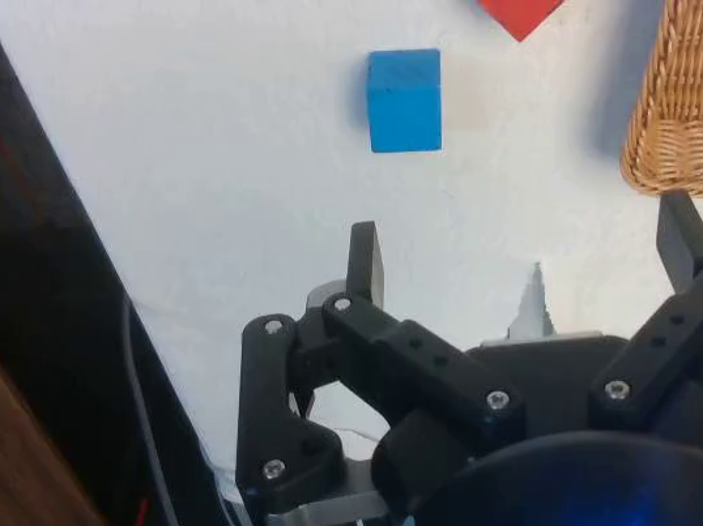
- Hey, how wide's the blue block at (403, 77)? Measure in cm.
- 4.8 centimeters
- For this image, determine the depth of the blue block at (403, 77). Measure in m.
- 0.525 meters
